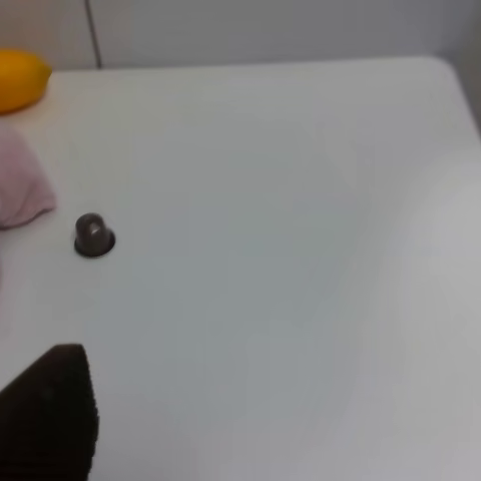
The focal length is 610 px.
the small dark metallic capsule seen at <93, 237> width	0.023 m
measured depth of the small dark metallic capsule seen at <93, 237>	0.372 m
